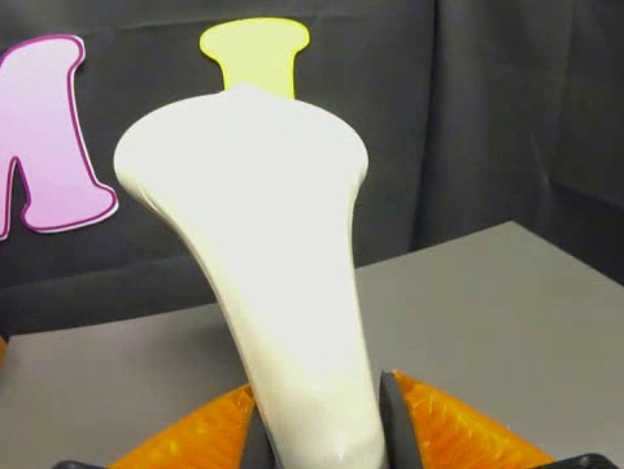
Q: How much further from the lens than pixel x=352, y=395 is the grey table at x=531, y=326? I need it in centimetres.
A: 17.8
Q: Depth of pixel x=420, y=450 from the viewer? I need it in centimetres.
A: 9.6
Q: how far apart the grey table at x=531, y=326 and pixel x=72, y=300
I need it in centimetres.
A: 69.8
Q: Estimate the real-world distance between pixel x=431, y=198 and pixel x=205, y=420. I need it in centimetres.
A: 94.0
